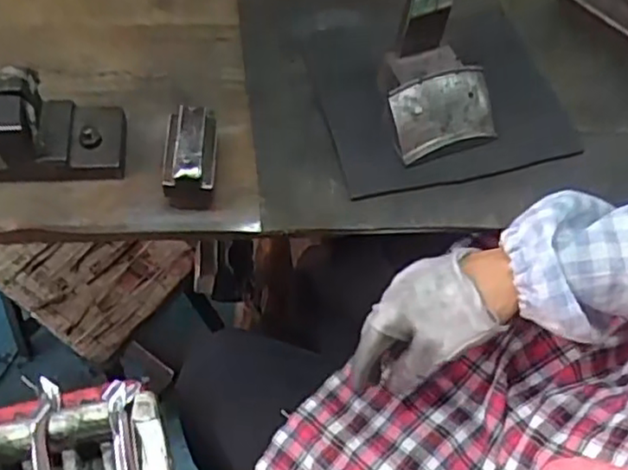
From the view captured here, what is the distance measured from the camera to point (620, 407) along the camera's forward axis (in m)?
0.446

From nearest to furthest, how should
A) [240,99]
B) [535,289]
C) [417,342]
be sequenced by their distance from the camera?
[535,289], [417,342], [240,99]

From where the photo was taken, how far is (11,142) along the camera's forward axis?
0.499m

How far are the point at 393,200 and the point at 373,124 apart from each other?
9.0 centimetres

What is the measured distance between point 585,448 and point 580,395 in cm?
5.5

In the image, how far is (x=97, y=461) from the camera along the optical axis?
600 millimetres

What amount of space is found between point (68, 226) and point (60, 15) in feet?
0.845

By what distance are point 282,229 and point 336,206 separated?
0.163ft

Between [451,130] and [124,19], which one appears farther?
[124,19]

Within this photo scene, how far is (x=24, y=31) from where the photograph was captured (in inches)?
24.94

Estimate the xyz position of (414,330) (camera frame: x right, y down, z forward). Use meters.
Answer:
(0.069, 0.066, 0.462)

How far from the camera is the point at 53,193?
1.747 ft

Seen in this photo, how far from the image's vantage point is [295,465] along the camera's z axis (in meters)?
0.523

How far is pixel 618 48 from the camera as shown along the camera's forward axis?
657 mm

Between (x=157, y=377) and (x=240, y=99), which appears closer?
(x=240, y=99)

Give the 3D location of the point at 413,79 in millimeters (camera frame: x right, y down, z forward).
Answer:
(81, -128, 554)

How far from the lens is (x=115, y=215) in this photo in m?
0.530

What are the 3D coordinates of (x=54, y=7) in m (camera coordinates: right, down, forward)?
(-0.264, -0.231, 0.668)

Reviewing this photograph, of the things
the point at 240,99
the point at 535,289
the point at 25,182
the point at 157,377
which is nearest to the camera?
the point at 535,289

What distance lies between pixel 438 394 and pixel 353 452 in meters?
0.084

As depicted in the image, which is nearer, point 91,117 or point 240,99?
point 91,117

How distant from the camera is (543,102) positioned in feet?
2.174

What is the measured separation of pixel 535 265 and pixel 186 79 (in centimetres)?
35.6
